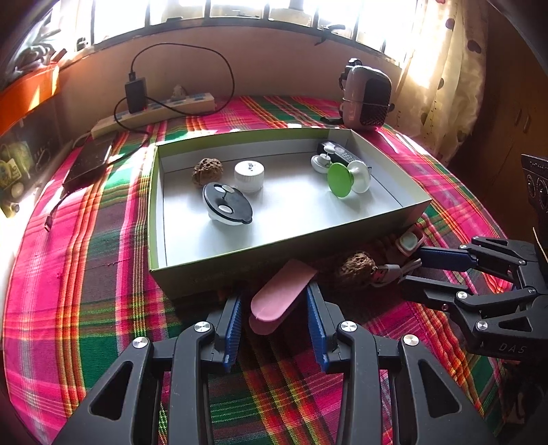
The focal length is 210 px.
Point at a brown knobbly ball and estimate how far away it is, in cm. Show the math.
Location: (208, 170)
Edge pixels: (191, 176), (222, 166)
Span in the image = √((222 - 191)² + (176 - 166)²) = 33 px
True span ≈ 2.8 cm
Depth = focal length · true span / span in the image = 210 · 2.8 / 33 = 17.8 cm
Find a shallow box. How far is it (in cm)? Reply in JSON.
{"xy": [299, 220], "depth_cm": 17.3}
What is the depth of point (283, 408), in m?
0.085
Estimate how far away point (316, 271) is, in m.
0.118
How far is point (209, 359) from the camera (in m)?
0.065
